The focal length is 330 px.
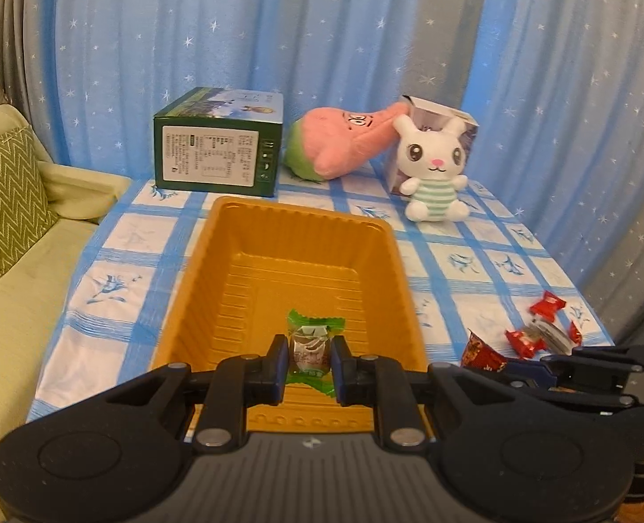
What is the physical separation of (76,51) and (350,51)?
2.928 feet

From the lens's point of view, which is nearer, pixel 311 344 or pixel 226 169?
pixel 311 344

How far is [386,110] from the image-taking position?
22.04 inches

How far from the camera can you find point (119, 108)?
840mm

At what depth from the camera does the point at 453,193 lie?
53.3 centimetres

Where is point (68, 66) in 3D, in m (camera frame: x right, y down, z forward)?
(-0.844, -0.661, 0.720)

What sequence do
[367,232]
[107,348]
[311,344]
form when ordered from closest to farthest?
[311,344]
[107,348]
[367,232]

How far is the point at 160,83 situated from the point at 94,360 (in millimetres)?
838

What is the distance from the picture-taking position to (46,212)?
31.53 inches

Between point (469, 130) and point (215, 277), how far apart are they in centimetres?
50.8

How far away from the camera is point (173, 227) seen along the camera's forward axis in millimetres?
425

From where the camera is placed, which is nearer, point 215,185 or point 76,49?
point 215,185

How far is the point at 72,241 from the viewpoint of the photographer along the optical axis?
2.678ft

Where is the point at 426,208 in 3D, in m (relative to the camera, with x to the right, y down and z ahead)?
(0.177, -0.090, 0.535)

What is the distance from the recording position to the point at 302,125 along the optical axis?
0.57 meters

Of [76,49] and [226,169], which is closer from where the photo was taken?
[226,169]

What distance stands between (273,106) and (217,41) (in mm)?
341

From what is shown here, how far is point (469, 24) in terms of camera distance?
0.56 meters

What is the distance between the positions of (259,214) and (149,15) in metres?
0.80

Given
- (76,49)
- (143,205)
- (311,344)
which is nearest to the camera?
(311,344)

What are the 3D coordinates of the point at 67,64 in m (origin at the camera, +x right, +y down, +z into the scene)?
(-0.848, -0.669, 0.713)

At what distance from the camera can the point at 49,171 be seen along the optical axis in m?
0.81

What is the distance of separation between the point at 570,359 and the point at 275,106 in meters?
0.56
